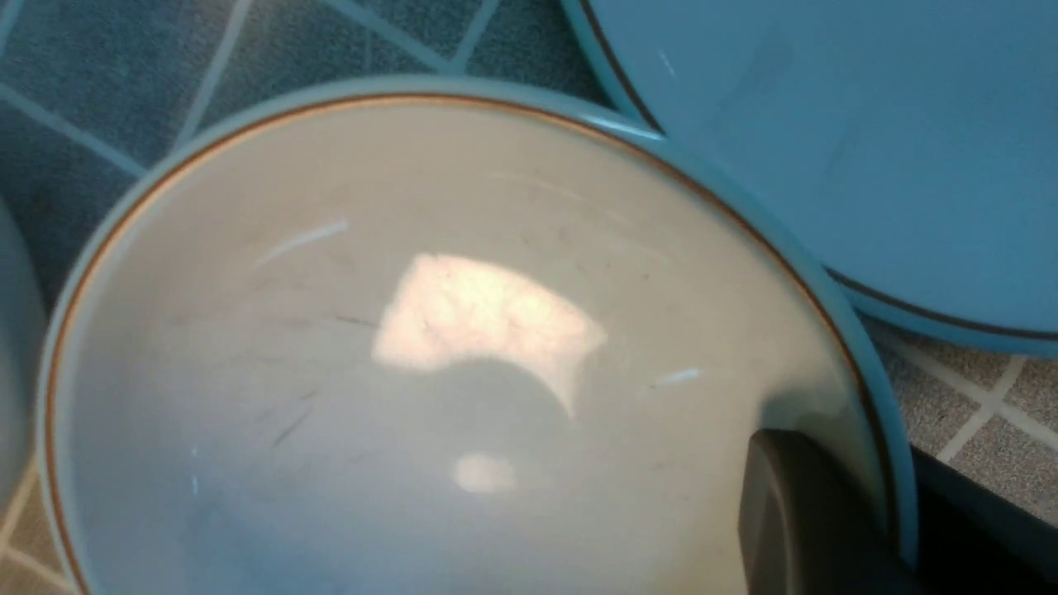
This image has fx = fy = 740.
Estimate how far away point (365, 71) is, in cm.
13.0
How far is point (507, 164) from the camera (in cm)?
10.4
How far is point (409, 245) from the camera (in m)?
0.116
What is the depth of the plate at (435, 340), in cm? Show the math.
Physical size ≈ 12.1 cm
Edge pixels: (49, 337), (864, 334)
Size in the image = √((864 - 49)² + (337 - 334)²) = 815 px
Distance = focal length · physical size / size in the image = 740 · 12.1 / 815 = 11.0 cm
